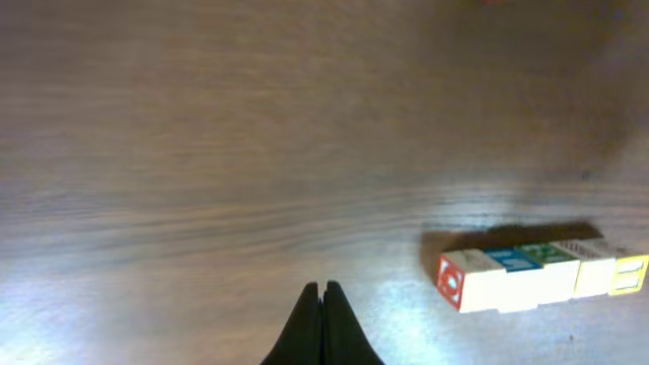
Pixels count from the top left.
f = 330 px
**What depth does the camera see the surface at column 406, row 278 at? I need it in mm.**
About 233 mm from the camera.

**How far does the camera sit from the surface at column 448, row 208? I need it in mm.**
I'd say 226 mm.

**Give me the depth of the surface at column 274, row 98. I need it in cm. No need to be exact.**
Depth: 18 cm.

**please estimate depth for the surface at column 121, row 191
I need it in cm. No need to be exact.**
It's roughly 18 cm from the lens.

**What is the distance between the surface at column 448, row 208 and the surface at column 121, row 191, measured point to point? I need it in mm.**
That's roughly 202 mm.

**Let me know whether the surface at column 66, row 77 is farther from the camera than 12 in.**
No

